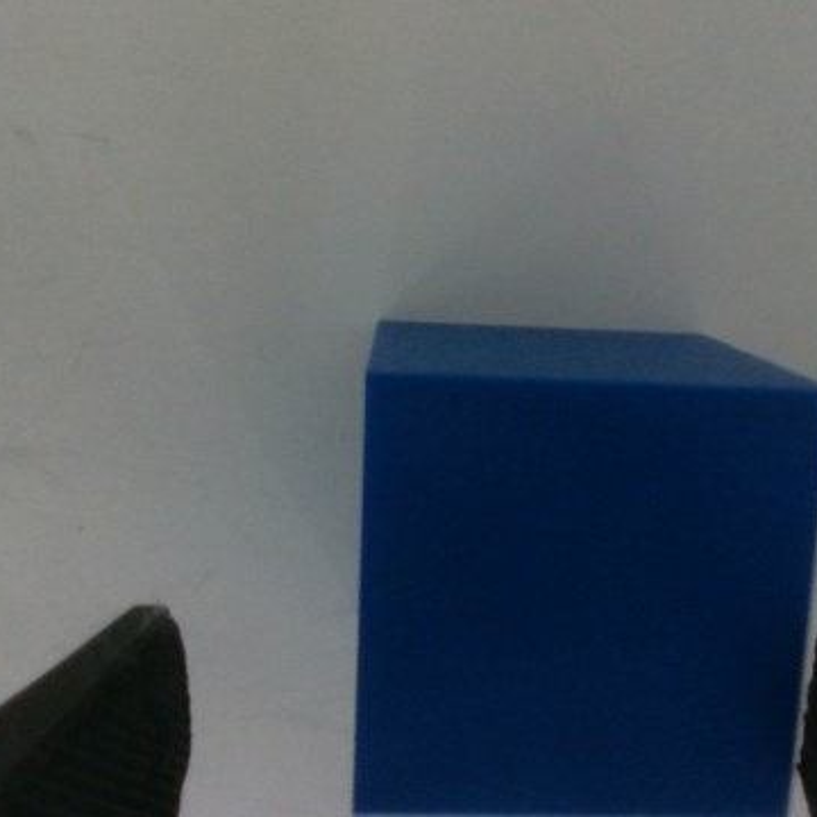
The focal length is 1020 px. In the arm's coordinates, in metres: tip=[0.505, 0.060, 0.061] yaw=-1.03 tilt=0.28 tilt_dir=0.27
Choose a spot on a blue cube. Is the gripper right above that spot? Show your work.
Blue cube: pixel (593, 566)
Where the gripper would land: (493, 690)
Offset right in the picture ≈ 0.011 m
Offset up in the picture ≈ 0.016 m
Picture right, in the arm's axes = (cos(yaw), sin(yaw)) = (cos(-1.03), sin(-1.03)) = (0.515, -0.857)
Picture up, in the arm's axes = (-sin(yaw), cos(yaw)) = (0.857, 0.515)
Move = offset right × picture right + offset up × picture up = 0.011 × (0.515, -0.857) + 0.016 × (0.857, 0.515) = (0.019, -0.001) m
Target = tip + move = (0.505, 0.060) + (0.019, -0.001) = (0.524, 0.059) m
Length of the move = √(0.019² + (-0.001)²) = 0.019 m
Lined up (within 0.02 m)? 0.019 < 0.02, so yes
